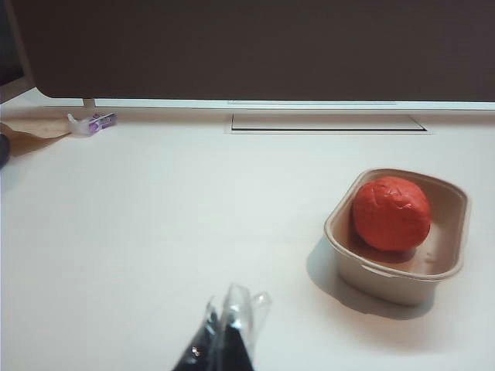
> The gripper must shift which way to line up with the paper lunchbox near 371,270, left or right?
Right.
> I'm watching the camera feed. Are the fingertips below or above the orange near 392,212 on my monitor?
Below.
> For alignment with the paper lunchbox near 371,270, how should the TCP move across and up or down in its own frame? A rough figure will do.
10 cm right / 11 cm down.
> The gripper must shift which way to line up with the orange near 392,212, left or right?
Right.
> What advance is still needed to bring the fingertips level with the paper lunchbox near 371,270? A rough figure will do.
Roughly 14 cm.
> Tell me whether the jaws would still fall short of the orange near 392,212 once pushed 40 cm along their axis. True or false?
False
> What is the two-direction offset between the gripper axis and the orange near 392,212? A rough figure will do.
13 cm right / 10 cm down.
